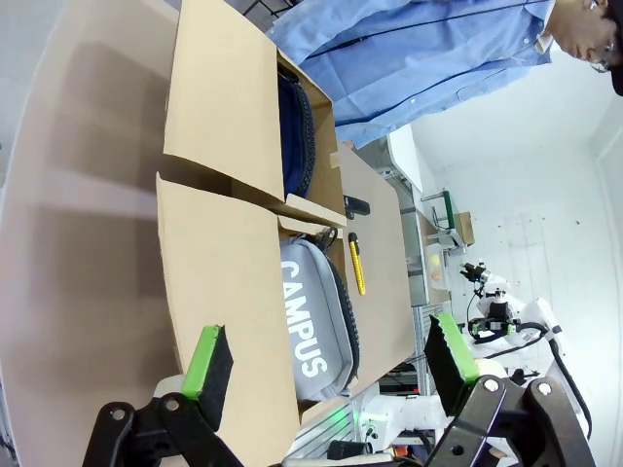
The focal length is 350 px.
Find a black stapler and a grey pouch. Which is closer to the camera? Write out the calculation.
Black stapler: at (357, 205), depth ~ 77.4 cm
Grey pouch: at (312, 337), depth ~ 40.3 cm
Depths: 40.3 < 77.4
Closer to the camera: grey pouch
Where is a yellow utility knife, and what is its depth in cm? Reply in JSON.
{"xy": [357, 263], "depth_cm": 80.5}
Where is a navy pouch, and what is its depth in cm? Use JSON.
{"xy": [298, 135], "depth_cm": 48.0}
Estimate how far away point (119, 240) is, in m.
0.300
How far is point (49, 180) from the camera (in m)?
0.241
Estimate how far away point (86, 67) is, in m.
0.276
